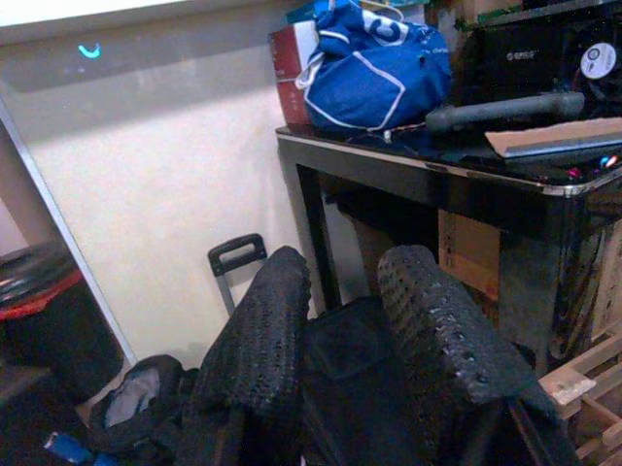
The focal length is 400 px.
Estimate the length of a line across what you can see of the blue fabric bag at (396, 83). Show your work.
Actual size: about 26.5 cm
Edge pixels: (311, 58), (444, 98)
Apparent size = sqrt((444 - 311)^2 + (98 - 58)^2) = 139 px
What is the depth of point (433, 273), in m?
0.084
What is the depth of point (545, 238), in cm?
40.6
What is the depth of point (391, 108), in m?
0.662
